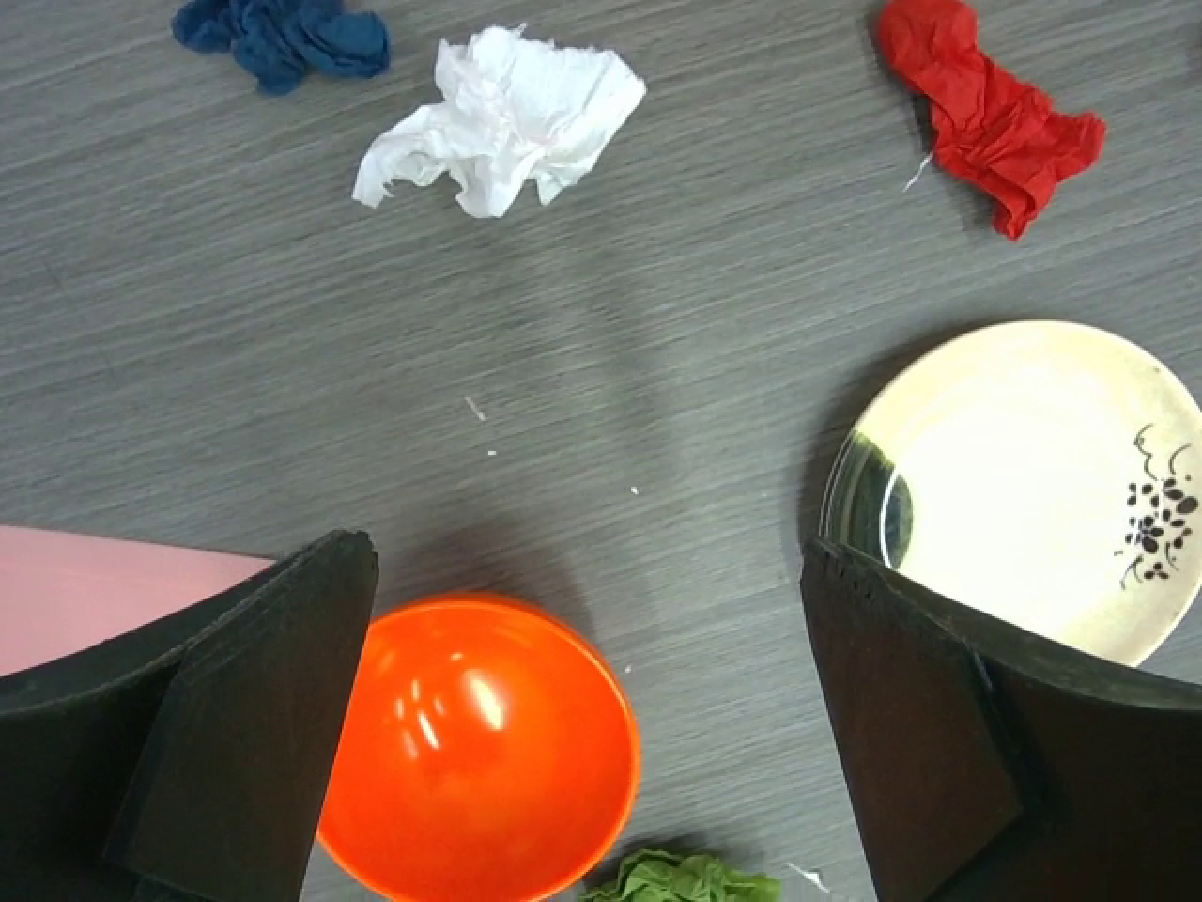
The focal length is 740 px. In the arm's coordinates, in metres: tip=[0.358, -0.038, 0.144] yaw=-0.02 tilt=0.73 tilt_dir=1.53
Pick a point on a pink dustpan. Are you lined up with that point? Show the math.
Pink dustpan: at (72, 590)
Going straight down, the gripper lands at: (584, 453)
Error right in the image ≈ -0.196 m
Error up in the image ≈ -0.052 m
Image right, in the arm's axes = (cos(yaw), sin(yaw)) = (cos(-0.02), sin(-0.02)) = (1.000, -0.020)
Image up, in the arm's axes = (-sin(yaw), cos(yaw)) = (0.020, 1.000)
Move = error right × image right + error up × image up = -0.196 × (1.000, -0.020) + (-0.052) × (0.020, 1.000) = (-0.197, -0.048) m
New position = tip + move = (0.358, -0.038) + (-0.197, -0.048) = (0.161, -0.086) m
Length of the move = √((-0.197)² + (-0.048)²) = 0.203 m
Lined up (within 0.02 m)? 0.203 ≥ 0.02, so no
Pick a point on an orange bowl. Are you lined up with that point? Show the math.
Orange bowl: at (485, 775)
Going straight down, the gripper lands at: (584, 453)
Error right in the image ≈ -0.036 m
Error up in the image ≈ -0.113 m
Image right, in the arm's axes = (cos(yaw), sin(yaw)) = (cos(-0.02), sin(-0.02)) = (1.000, -0.020)
Image up, in the arm's axes = (-sin(yaw), cos(yaw)) = (0.020, 1.000)
Move = error right × image right + error up × image up = -0.036 × (1.000, -0.020) + (-0.113) × (0.020, 1.000) = (-0.038, -0.112) m
New position = tip + move = (0.358, -0.038) + (-0.038, -0.112) = (0.320, -0.150) m
Length of the move = √((-0.038)² + (-0.112)²) = 0.118 m
Lined up (within 0.02 m)? 0.118 ≥ 0.02, so no
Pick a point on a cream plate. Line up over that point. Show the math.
Cream plate: at (1020, 474)
Going straight down, the gripper lands at: (584, 453)
Error right in the image ≈ 0.167 m
Error up in the image ≈ -0.009 m
Image right, in the arm's axes = (cos(yaw), sin(yaw)) = (cos(-0.02), sin(-0.02)) = (1.000, -0.020)
Image up, in the arm's axes = (-sin(yaw), cos(yaw)) = (0.020, 1.000)
Move = error right × image right + error up × image up = 0.167 × (1.000, -0.020) + (-0.009) × (0.020, 1.000) = (0.167, -0.012) m
New position = tip + move = (0.358, -0.038) + (0.167, -0.012) = (0.525, -0.050) m
Length of the move = √(0.167² + (-0.012)²) = 0.167 m
Lined up before the move (within 0.02 m)? 0.167 ≥ 0.02, so no
